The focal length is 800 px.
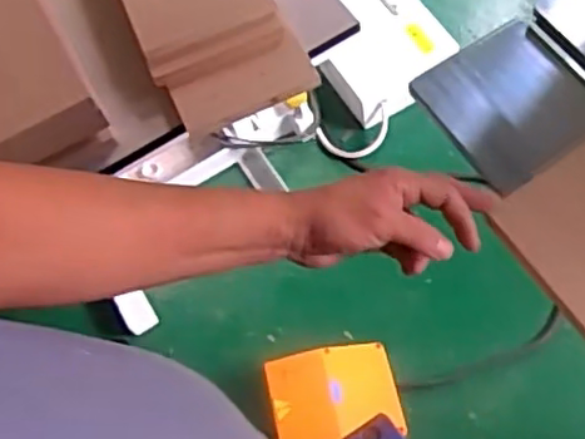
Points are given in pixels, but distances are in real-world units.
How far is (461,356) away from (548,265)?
97.7 cm

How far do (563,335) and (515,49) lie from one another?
0.914m

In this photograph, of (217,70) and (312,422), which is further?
(312,422)

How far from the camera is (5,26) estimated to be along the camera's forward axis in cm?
113.8

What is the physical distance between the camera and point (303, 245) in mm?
575

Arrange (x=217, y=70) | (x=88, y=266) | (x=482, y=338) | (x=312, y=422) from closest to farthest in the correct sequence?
1. (x=88, y=266)
2. (x=217, y=70)
3. (x=312, y=422)
4. (x=482, y=338)

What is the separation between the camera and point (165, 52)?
0.970m

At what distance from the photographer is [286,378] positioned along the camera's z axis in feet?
4.774

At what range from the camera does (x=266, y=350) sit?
161.1 cm

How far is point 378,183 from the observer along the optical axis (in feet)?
1.923

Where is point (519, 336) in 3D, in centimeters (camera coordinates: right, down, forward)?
(44.3, 22.9, 153.4)

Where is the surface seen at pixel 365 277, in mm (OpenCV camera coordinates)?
(152, 120, 1655)

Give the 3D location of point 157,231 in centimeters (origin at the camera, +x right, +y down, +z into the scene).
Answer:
(-8.7, 0.7, 53.4)

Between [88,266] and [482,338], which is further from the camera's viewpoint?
[482,338]

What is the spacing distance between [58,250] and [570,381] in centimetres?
119.7

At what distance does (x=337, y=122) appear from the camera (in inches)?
68.66

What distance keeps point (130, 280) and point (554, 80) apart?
0.419 m

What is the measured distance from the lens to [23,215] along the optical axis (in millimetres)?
499

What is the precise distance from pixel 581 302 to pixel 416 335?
3.301 feet

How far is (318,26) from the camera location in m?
0.990

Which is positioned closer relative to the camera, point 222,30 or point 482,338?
point 222,30

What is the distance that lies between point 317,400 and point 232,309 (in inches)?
12.24

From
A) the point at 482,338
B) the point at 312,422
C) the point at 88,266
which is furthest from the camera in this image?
the point at 482,338
